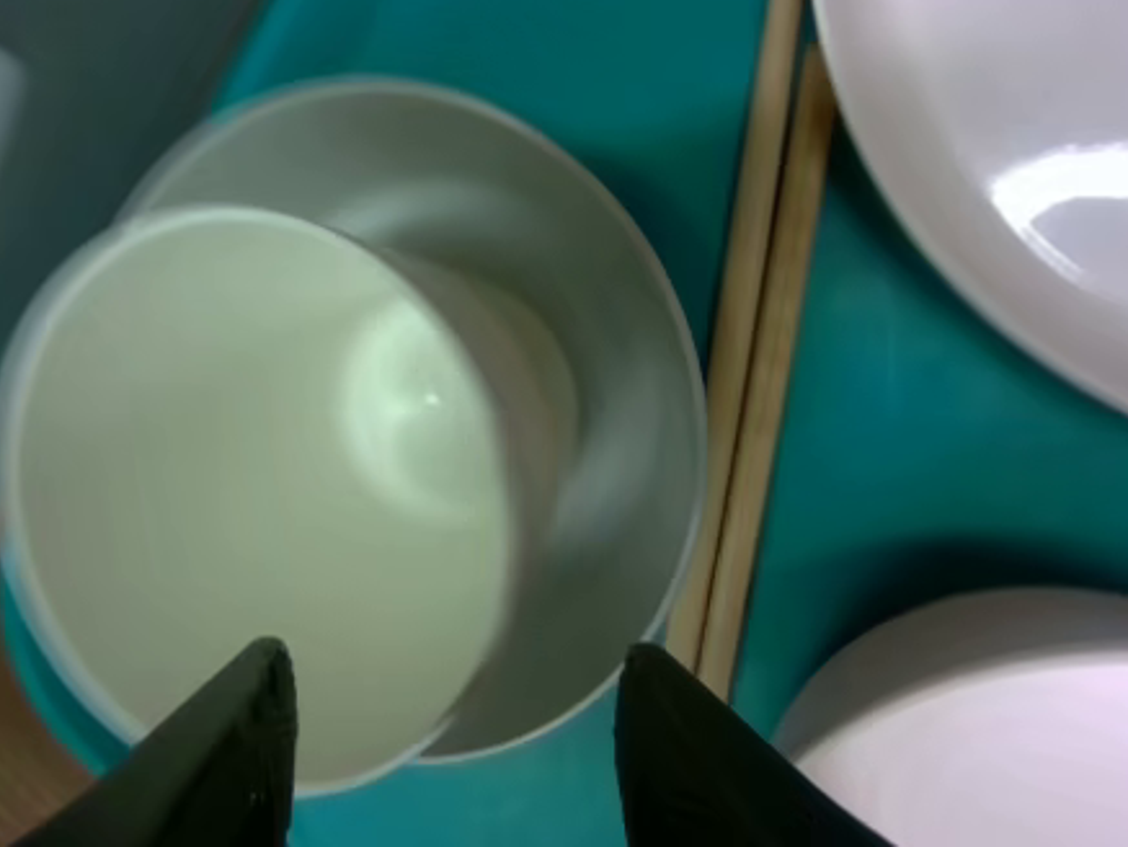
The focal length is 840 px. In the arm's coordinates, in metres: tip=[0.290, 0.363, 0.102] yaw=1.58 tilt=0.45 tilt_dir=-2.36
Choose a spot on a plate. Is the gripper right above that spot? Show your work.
Plate: at (1054, 45)
Going straight down, the gripper lands at: (490, 632)
Error right in the image ≈ 0.082 m
Error up in the image ≈ 0.089 m
Image right, in the arm's axes = (cos(yaw), sin(yaw)) = (cos(1.58), sin(1.58)) = (-0.009, 1.000)
Image up, in the arm's axes = (-sin(yaw), cos(yaw)) = (-1.000, -0.009)
Move = error right × image right + error up × image up = 0.082 × (-0.009, 1.000) + 0.089 × (-1.000, -0.009) = (-0.090, 0.081) m
Target = tip + move = (0.290, 0.363) + (-0.090, 0.081) = (0.200, 0.444) m
Length of the move = √((-0.090)² + 0.081²) = 0.121 m
Lined up (within 0.02 m)? 0.121 ≥ 0.02, so no
